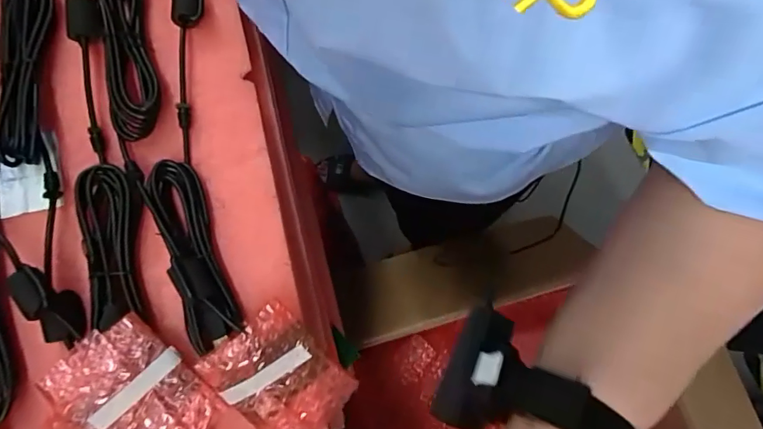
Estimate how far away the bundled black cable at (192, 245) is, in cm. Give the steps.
Edges: (162, 159), (220, 339)
True size ≈ 13.3 cm
Size in the image = √((220 − 162)² + (339 − 159)²) = 189 px
Focal length ≈ 470 px
Depth = focal length × true size ÷ size in the image = 470 × 13.3 ÷ 189 = 33.1 cm
